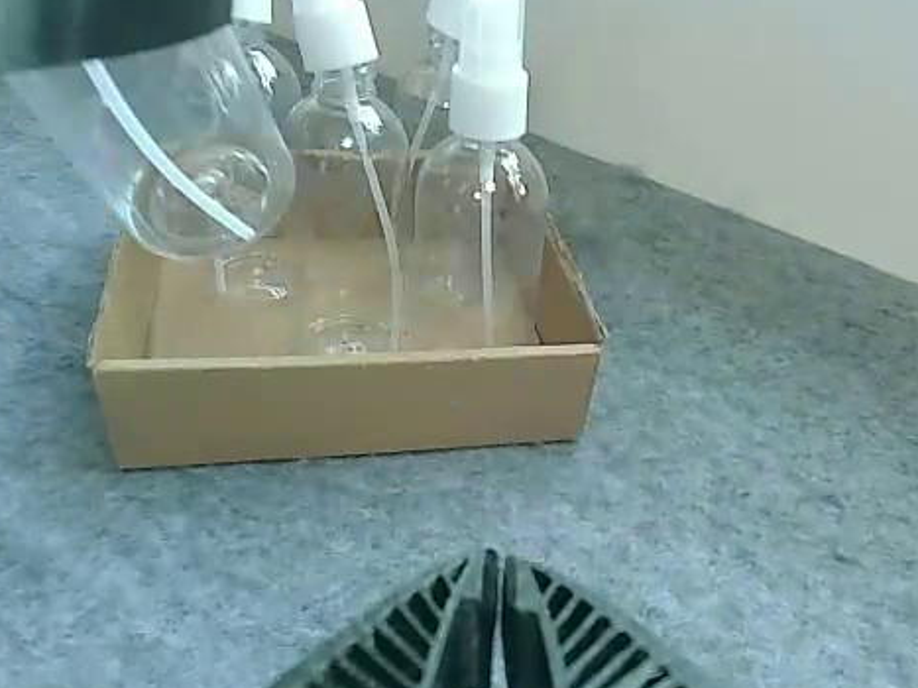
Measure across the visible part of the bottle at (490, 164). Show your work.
Actual size ≈ 3.5 cm
Edge pixels: (427, 157), (541, 170)
Size in pixels = √((541 − 427)² + (170 − 157)²) = 115 px
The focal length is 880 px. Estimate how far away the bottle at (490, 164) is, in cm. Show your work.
Depth = focal length × actual size ÷ size in pixels = 880 × 3.5 ÷ 115 = 26.8 cm
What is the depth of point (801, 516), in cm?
30.4
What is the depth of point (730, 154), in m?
0.474
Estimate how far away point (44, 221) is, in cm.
38.4
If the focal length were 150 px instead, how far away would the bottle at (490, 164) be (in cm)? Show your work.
Depth = focal length × actual size ÷ size in pixels = 150 × 3.5 ÷ 115 = 4.6 cm
